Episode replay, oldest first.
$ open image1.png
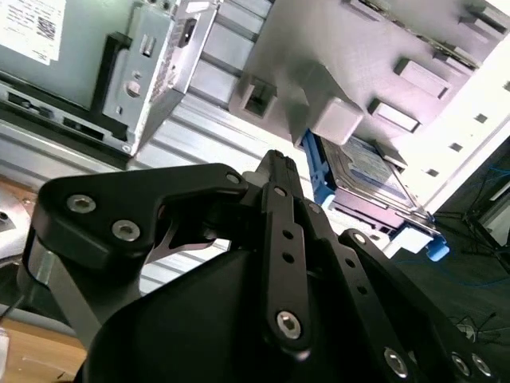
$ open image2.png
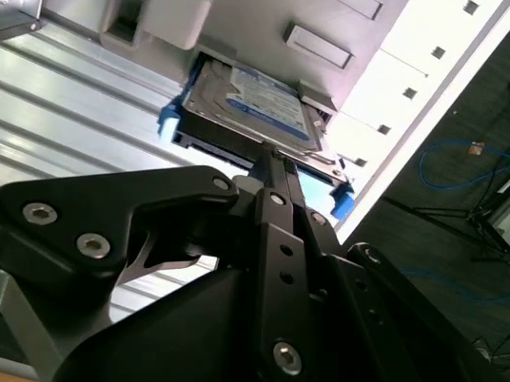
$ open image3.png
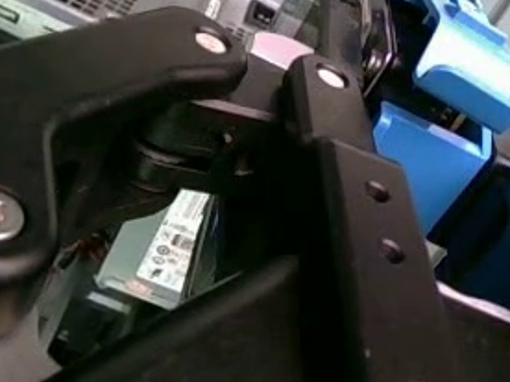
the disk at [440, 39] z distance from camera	13.0 cm.
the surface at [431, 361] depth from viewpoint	7.1 cm.
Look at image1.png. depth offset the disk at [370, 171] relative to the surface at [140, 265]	21.5 cm.
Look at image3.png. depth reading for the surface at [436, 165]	12.6 cm.
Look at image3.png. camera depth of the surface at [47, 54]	9.3 cm.
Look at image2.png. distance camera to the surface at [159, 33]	18.7 cm.
